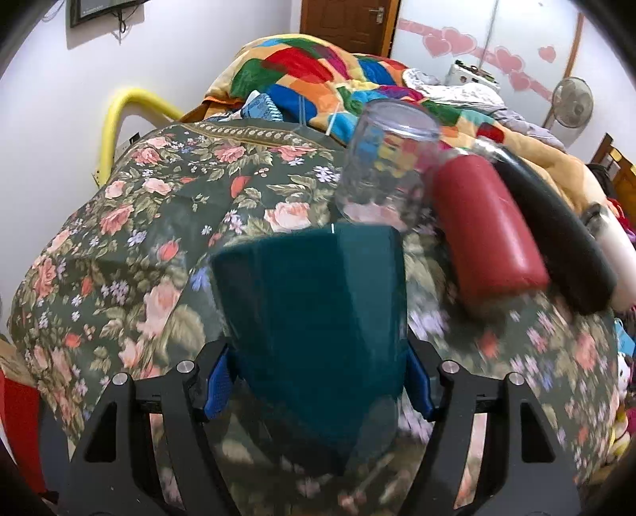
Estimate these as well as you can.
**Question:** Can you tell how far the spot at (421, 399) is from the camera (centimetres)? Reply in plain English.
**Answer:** The spot at (421, 399) sits about 6.7 centimeters away.

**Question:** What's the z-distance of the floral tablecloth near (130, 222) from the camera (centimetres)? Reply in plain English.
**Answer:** It's 19.3 centimeters away.

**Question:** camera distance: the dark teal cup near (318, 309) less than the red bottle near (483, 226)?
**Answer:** Yes

